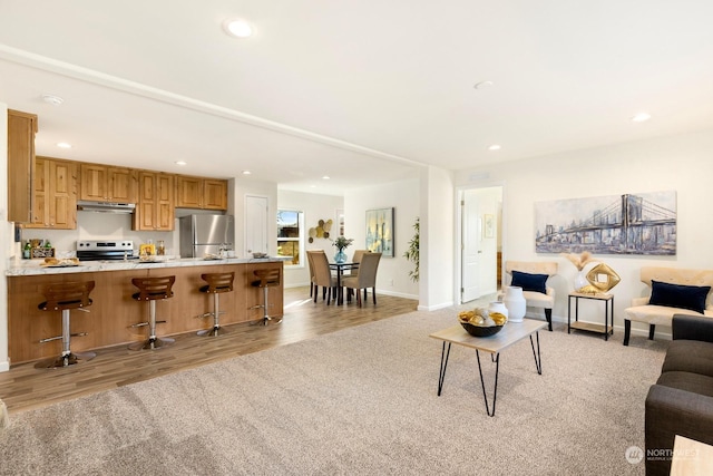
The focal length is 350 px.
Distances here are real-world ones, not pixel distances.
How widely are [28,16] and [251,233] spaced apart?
5217 mm

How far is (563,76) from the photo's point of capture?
102 inches

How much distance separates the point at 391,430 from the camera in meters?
2.16

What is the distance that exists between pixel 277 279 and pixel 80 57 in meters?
3.30

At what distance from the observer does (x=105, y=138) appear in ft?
13.4

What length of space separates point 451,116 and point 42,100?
3.61 metres

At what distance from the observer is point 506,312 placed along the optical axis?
111 inches

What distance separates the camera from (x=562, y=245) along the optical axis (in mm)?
4879

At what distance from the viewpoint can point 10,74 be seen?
247cm

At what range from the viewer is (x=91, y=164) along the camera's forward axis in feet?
17.6

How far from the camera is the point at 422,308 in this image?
5676 millimetres

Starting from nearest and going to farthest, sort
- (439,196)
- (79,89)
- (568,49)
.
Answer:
1. (568,49)
2. (79,89)
3. (439,196)

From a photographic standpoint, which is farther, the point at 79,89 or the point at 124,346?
the point at 124,346

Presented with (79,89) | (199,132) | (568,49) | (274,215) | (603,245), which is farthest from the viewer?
(274,215)

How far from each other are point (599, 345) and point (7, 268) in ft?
19.7

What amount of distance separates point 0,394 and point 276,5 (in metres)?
3.51

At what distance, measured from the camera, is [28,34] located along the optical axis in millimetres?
2035

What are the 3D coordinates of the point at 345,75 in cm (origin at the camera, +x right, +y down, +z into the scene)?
(-8, -120, 257)

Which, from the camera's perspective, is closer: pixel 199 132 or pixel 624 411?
pixel 624 411

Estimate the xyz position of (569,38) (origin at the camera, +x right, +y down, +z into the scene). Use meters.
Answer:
(1.29, -1.21, 2.11)

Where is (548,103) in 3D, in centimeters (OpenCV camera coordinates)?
(171, -120, 309)

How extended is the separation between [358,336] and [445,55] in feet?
10.3

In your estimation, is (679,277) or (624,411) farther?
(679,277)
